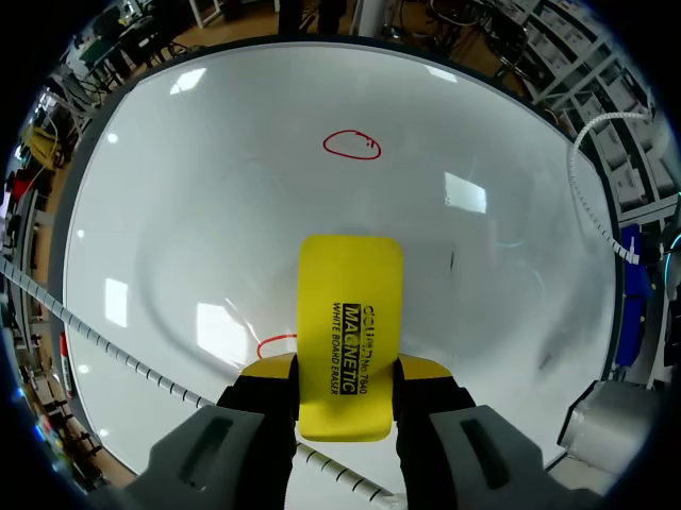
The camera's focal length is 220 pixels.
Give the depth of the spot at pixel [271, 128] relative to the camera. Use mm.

147mm

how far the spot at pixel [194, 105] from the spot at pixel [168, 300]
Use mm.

188mm

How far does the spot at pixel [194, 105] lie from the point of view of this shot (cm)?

14.6cm

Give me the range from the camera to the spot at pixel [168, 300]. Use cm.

12.5cm

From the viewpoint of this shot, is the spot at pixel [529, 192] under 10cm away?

no

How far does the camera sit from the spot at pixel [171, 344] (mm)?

121mm

